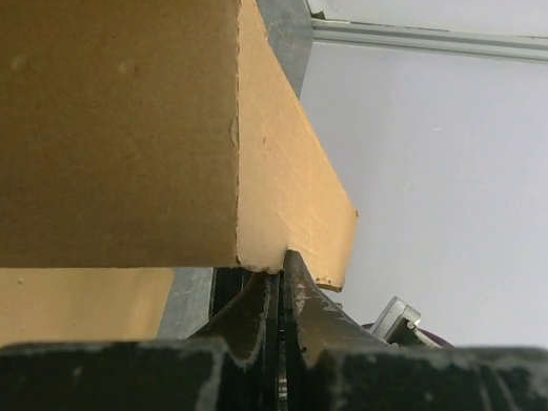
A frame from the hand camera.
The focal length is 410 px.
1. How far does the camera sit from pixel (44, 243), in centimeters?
The depth is 8.6 cm.
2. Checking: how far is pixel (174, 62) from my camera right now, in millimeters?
90 mm.
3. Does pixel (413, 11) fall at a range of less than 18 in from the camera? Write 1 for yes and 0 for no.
0
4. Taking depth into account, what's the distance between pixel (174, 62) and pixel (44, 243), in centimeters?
Estimated: 4.7 cm.
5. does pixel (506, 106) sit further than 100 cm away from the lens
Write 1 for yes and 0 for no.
0
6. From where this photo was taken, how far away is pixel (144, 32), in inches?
Depth: 3.5 in.
